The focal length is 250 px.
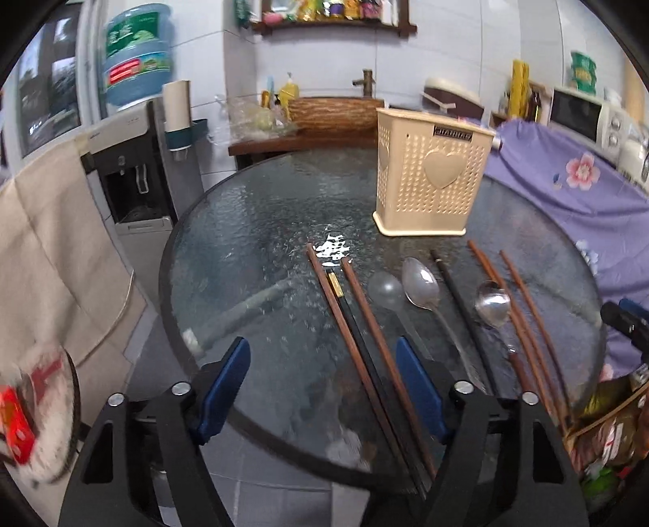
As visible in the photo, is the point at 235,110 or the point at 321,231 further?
the point at 235,110

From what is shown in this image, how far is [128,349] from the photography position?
82.4cm

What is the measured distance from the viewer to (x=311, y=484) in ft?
0.410

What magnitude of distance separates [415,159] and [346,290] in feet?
0.541

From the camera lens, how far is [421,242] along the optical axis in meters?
0.311

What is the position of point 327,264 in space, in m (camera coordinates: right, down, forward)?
(0.003, -0.010, 0.280)

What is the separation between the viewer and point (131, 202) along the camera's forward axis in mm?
703

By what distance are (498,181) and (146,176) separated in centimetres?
109.3

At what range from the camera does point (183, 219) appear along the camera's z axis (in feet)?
1.217

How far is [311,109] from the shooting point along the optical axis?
29.09 inches

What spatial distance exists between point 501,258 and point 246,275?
0.338 metres

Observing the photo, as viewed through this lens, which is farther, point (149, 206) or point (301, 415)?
point (149, 206)

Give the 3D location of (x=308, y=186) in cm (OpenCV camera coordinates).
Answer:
(-2.9, -16.4, 45.0)

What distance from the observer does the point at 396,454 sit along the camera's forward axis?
13.1 cm

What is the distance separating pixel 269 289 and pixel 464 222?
0.277m

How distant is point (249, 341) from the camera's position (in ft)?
0.673

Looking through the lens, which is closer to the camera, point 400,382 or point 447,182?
point 400,382
